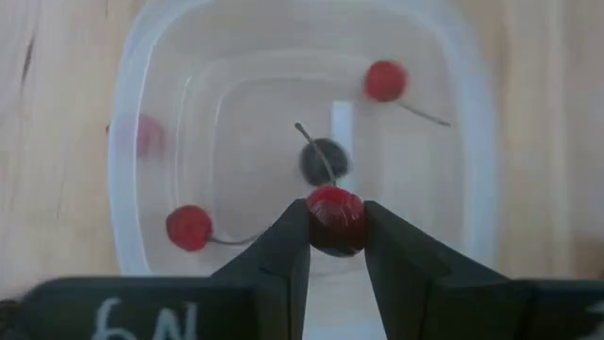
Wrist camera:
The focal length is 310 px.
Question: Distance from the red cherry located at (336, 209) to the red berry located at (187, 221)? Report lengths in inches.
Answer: 3.4 in

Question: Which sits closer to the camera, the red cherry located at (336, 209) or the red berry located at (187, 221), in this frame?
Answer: the red cherry

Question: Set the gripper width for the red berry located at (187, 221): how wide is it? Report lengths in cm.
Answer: 2.1 cm

